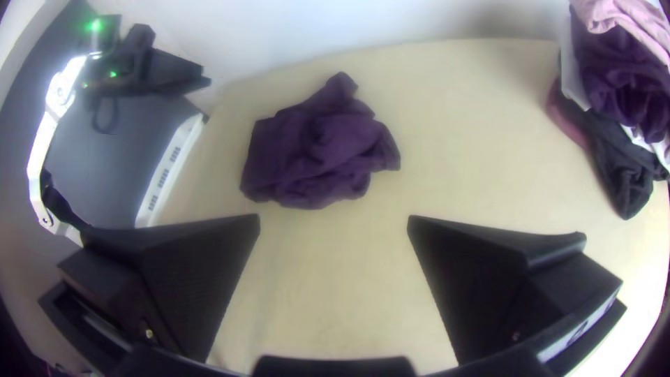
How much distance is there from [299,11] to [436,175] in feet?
1.95

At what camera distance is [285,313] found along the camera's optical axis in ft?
0.95

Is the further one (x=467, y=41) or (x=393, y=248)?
(x=467, y=41)

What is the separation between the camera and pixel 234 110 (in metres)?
0.71

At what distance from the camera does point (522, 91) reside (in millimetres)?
279

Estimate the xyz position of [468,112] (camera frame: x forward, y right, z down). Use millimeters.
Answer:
(315, 199, -72)

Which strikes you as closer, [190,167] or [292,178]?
[292,178]

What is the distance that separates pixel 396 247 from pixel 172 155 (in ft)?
3.83

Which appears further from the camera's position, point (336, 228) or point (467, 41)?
point (467, 41)

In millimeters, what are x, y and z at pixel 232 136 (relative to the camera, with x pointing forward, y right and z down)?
(620, -284, -65)

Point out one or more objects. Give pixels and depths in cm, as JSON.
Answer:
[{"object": "t-shirt", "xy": [314, 156], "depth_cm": 33.5}]

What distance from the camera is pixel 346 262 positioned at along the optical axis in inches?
11.55

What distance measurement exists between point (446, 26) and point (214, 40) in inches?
33.30

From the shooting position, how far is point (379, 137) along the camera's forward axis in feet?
1.08

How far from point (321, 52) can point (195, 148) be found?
0.54 metres

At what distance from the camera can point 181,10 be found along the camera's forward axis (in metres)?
0.66

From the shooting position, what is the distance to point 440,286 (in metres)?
0.08

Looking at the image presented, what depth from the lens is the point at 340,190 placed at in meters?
0.33
